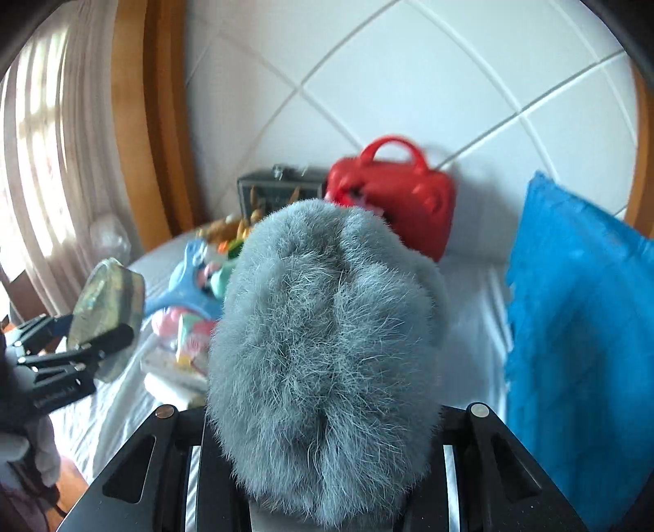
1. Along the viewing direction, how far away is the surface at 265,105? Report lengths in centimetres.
Estimated at 61.0cm.
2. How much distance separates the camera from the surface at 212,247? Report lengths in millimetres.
It's 463mm away.
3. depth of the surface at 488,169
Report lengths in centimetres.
Its depth is about 50.0cm.
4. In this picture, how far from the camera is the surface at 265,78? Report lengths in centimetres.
Its depth is about 55.5cm.
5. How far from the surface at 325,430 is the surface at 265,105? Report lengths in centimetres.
Best guess: 80.1cm.
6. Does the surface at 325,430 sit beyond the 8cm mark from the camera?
No
